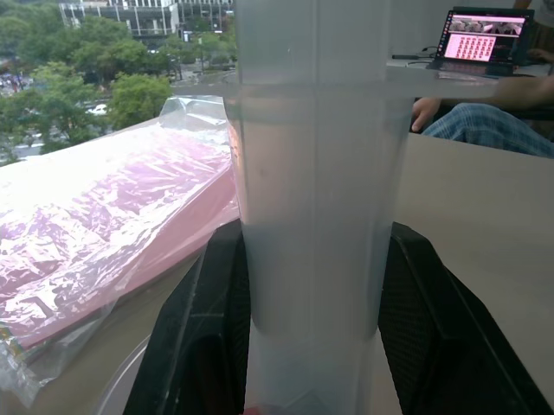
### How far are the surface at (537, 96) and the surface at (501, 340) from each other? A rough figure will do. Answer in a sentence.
The distance is about 1026 mm.

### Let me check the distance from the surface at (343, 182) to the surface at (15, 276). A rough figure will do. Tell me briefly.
Around 280 mm, point to point.

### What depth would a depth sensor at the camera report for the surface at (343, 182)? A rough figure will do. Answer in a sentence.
Its depth is about 67 mm.

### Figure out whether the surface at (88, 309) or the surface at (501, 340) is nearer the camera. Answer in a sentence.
The surface at (501, 340) is closer.

